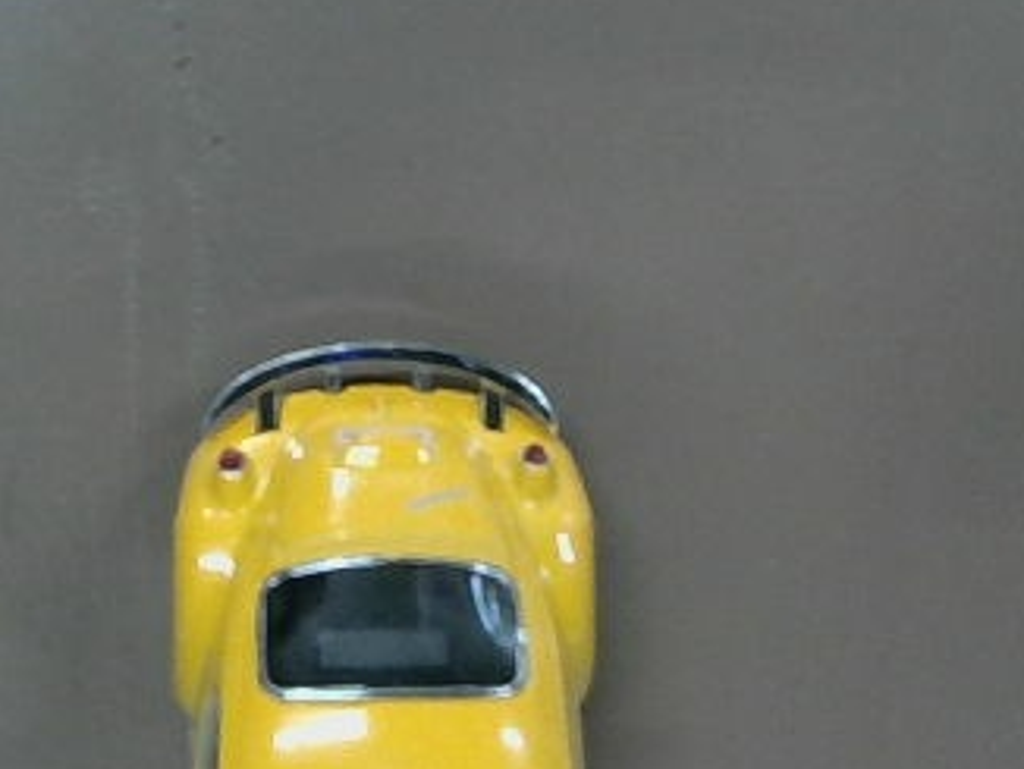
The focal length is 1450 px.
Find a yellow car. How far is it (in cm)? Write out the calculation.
Pixel: (381, 525)
Opposite edges: (196, 740), (579, 738)
Size in the image = √((579 − 196)² + (740 − 738)²) = 383 px
True size ≈ 4.1 cm
Distance = focal length × true size ÷ size in the image = 1450 × 4.1 ÷ 383 = 15.5 cm
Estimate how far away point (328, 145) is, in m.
0.18
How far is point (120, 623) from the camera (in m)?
0.18
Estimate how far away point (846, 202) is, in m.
0.18
